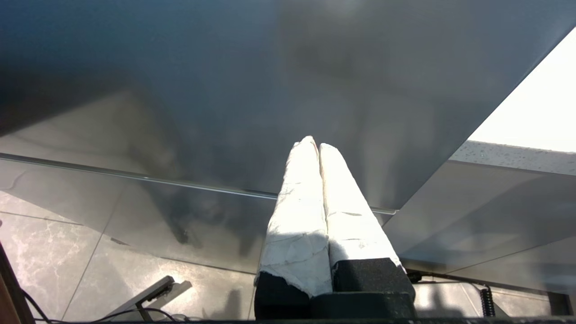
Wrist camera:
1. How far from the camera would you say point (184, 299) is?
Around 0.936 m.
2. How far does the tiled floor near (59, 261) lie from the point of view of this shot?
I'd say 0.995 m.
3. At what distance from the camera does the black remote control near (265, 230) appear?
I can't find the black remote control in this picture.
